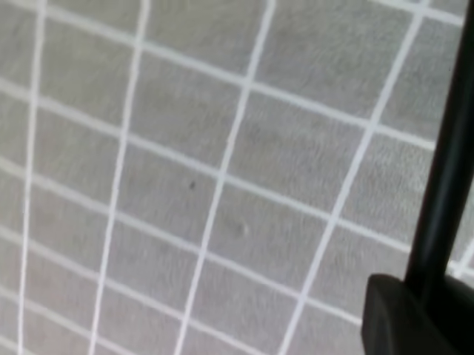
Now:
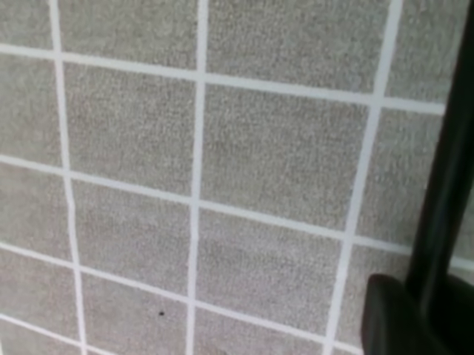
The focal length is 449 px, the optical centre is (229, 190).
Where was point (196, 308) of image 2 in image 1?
[225, 181]
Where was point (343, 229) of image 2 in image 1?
[368, 118]
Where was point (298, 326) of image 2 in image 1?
[310, 203]
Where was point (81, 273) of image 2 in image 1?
[127, 142]
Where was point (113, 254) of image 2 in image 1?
[162, 125]
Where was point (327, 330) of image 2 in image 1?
[334, 209]
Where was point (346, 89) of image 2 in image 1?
out of view
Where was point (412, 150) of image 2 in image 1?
[438, 55]
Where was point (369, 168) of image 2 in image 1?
[401, 67]
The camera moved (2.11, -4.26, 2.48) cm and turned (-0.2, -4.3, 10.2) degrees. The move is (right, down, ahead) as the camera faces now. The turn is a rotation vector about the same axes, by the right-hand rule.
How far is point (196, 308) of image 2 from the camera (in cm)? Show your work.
Same point in image 1: (225, 181)
Lens distortion: small
With the camera's turn undone = (225, 181) rotated by (0.2, 4.3, -10.2) degrees = (257, 177)
Parallax in y = 177 - 308 = -131 px
Pixels from centre = 177 - 190 = -13 px
Depth = (focal length · move down - pixels from centre · move ahead) / parallax = (449 · (-4.26) - (-13) · 2.48) / (-131) = (-1912.74 - (-32.24)) / (-131) = -1880.5 / (-131) = 14.4 cm
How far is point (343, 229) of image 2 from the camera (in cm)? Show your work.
Same point in image 1: (368, 118)
Lens distortion: small
With the camera's turn undone = (368, 118) rotated by (0.2, 4.3, -10.2) degrees = (390, 87)
Parallax in y = 87 - 229 = -142 px
Pixels from centre = 87 - 190 = -103 px
Depth = (focal length · move down - pixels from centre · move ahead) / parallax = (449 · (-4.26) - (-103) · 2.48) / (-142) = (-1912.74 - (-255.44)) / (-142) = -1657.3 / (-142) = 11.7 cm
